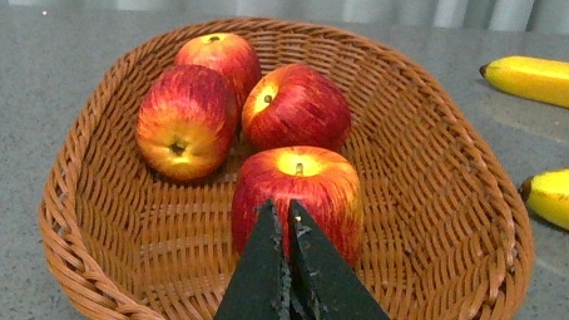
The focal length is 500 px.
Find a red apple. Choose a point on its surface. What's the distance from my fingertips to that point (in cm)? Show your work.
Where the fingertips would meet: pixel (270, 208), depth ≈ 10.2 cm
Red apple: pixel (295, 107), depth ≈ 30.5 cm
Ahead = object depth − fingertip depth = 30.5 − 10.2 = 20.3 cm
Right of the fingertips ≈ 3.3 cm
Down from the fingertips ≈ -1.9 cm
Distance = √(ahead² + right² + down²) = √(20.3² + 3.3² + (-1.9)²) = 20.7 cm
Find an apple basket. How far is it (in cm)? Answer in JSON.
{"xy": [142, 257], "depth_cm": 27.3}
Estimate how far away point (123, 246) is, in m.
0.265
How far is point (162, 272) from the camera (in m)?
0.265
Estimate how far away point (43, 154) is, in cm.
37.2
